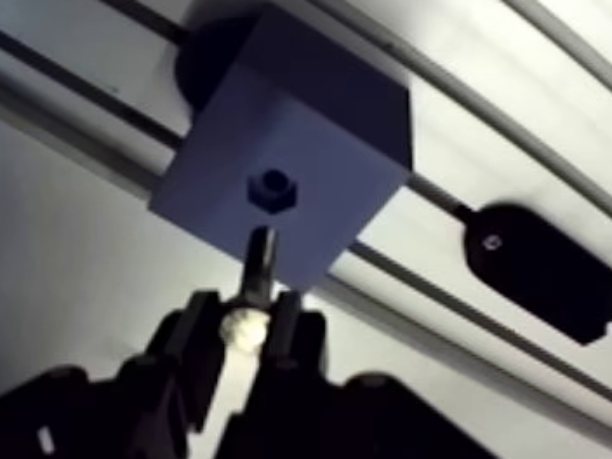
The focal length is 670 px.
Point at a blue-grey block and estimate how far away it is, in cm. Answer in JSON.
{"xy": [303, 119], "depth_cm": 22.6}
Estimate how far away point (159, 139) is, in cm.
31.3
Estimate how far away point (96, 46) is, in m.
0.281
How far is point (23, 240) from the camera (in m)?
0.339
